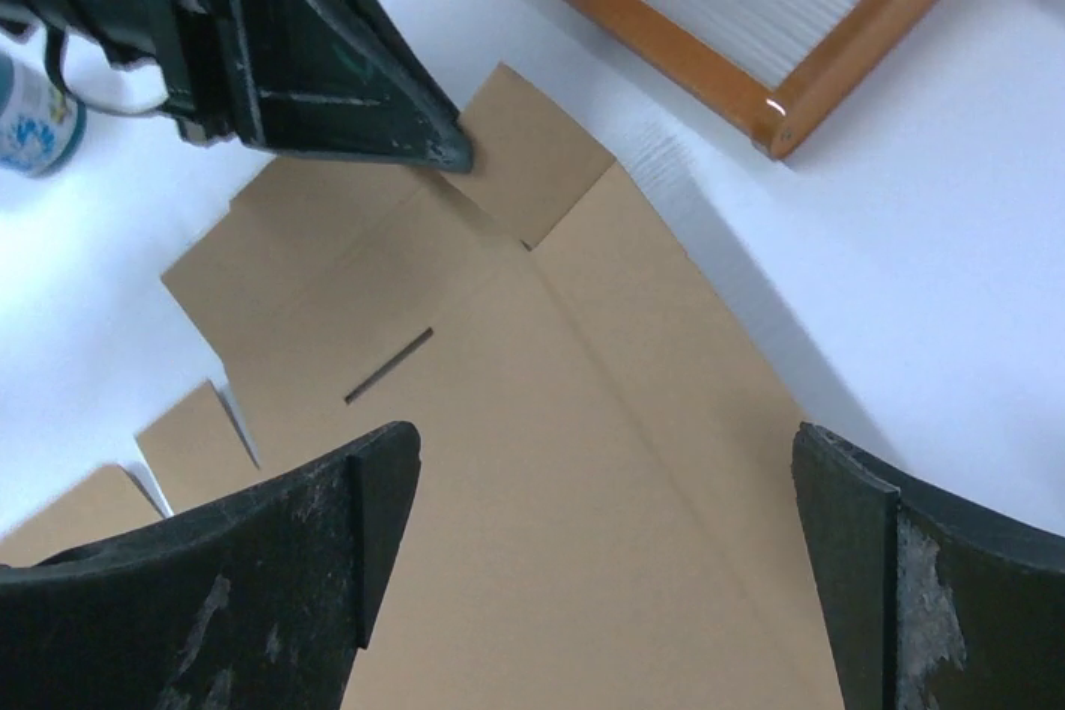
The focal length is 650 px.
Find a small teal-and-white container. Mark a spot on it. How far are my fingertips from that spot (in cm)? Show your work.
Where the fingertips would meet: at (604, 438), depth ≈ 14.9 cm
Small teal-and-white container: at (29, 111), depth ≈ 38.8 cm
Forward = object depth − fingertip depth = 38.8 − 14.9 = 23.9 cm
Right of the fingertips ≈ -35.6 cm
Down from the fingertips ≈ -16.6 cm
Total distance = √(forward² + right² + down²) = √(23.9² + (-35.6)² + (-16.6)²) = 46.0 cm
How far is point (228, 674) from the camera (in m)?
0.079
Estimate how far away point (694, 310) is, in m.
0.269
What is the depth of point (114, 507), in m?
0.347
